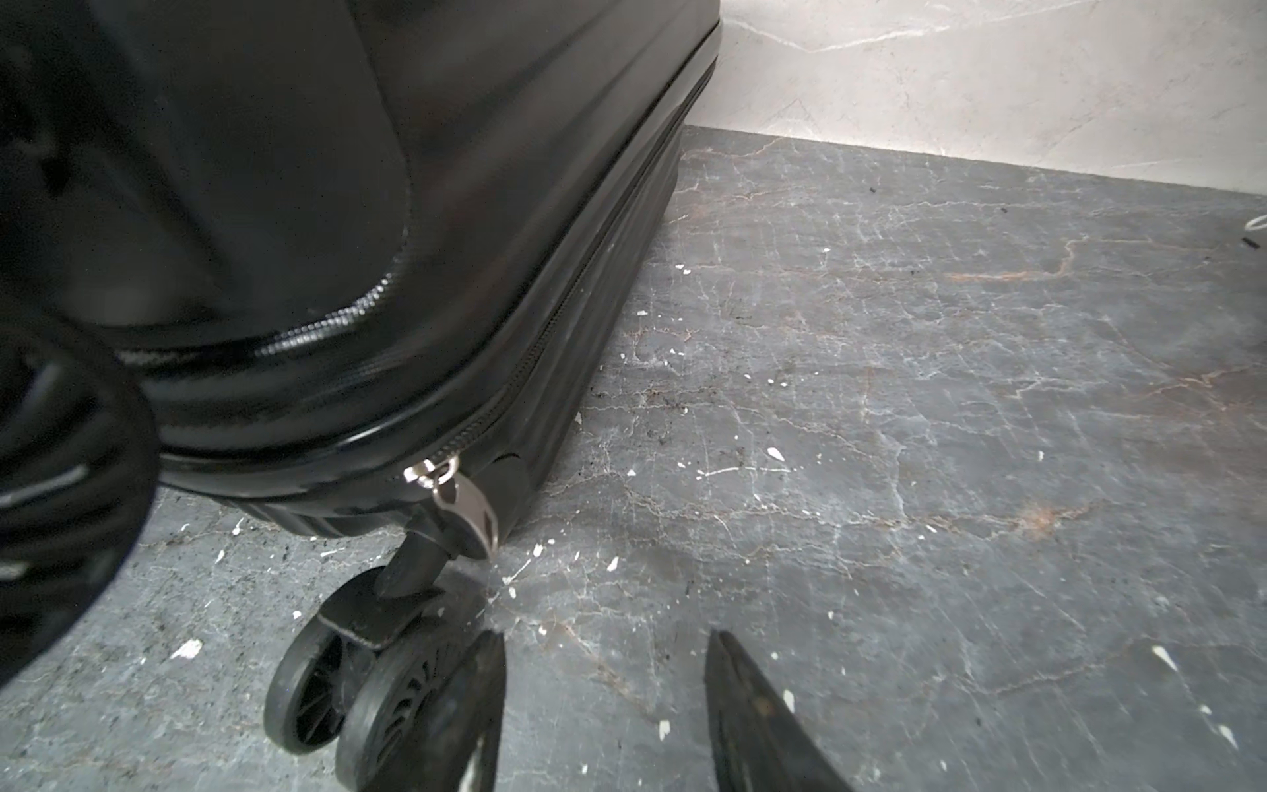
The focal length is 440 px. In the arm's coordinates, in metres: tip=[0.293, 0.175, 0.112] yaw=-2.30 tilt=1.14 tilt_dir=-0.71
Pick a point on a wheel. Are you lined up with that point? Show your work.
Wheel: pixel (301, 702)
Spot straight below the gripper: (622, 707)
Gap right in the picture ≈ -0.100 m
Gap up in the picture ≈ -0.004 m
Picture right, in the arm's axes = (cos(yaw), sin(yaw)) = (cos(-2.30), sin(-2.30)) = (-0.666, -0.746)
Picture up, in the arm's axes = (-sin(yaw), cos(yaw)) = (0.746, -0.666)
Move = gap right · picture right + gap up · picture up = -0.100 · (-0.666, -0.746) + (-0.004) · (0.746, -0.666) = (0.064, 0.077) m
Goal = tip + move = (0.293, 0.175) + (0.064, 0.077) = (0.357, 0.252) m
Distance to move = √(0.064² + 0.077²) = 0.100 m
Lined up (within 0.02 m)? 0.100 ≥ 0.02, so no
